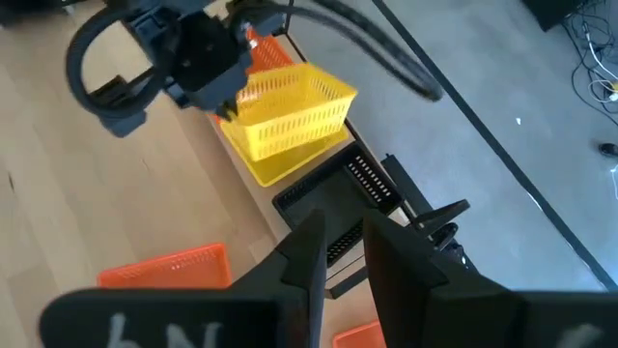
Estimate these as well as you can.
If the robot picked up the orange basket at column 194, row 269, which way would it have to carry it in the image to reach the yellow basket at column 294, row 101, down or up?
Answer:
up
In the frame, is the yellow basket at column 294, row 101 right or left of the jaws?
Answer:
left
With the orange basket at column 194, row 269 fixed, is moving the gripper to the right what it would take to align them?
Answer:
No
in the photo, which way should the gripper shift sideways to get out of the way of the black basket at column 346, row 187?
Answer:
left
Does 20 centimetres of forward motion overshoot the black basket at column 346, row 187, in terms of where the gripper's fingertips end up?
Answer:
No
